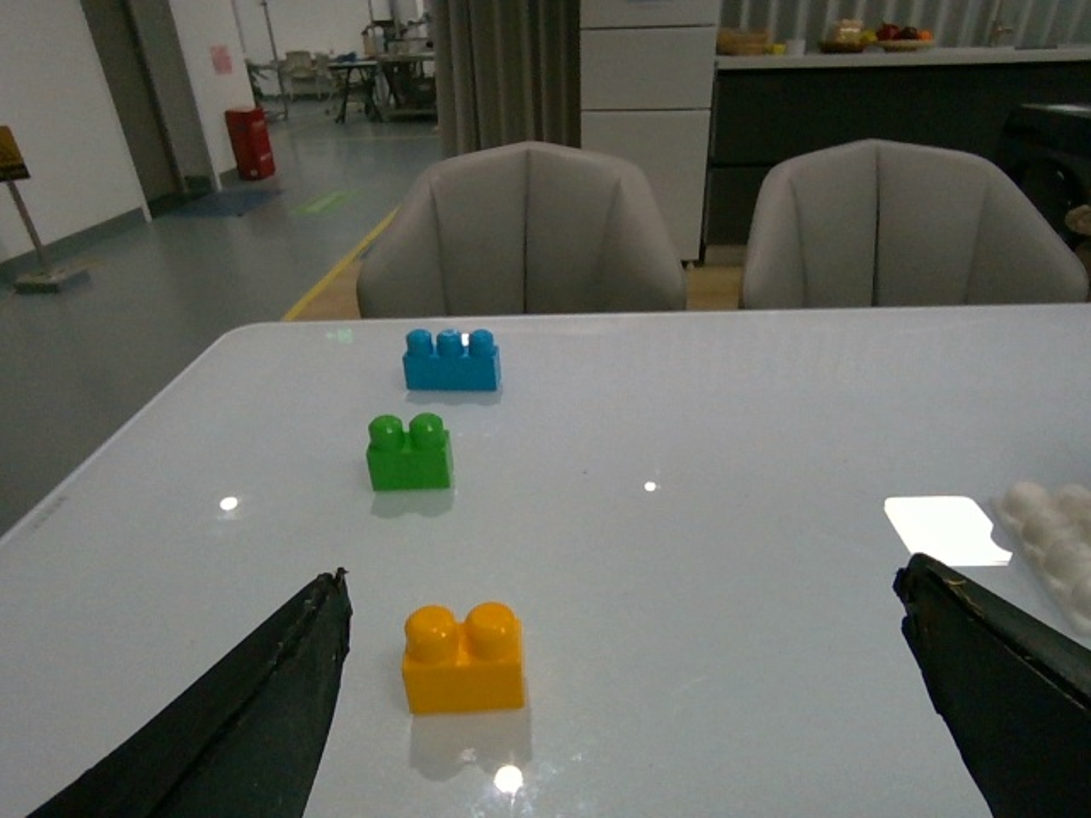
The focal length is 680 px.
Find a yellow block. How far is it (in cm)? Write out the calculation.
Location: (462, 655)
Edges: (404, 661), (523, 655)
Span in the image = sqrt((523 - 404)**2 + (661 - 655)**2) = 119 px
Real span ~ 6.3 cm
Distance = focal length * real span / span in the image = 680 * 6.3 / 119 = 36.0 cm
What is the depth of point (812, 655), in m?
0.402
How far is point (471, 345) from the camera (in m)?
0.679
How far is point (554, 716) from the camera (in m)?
0.371
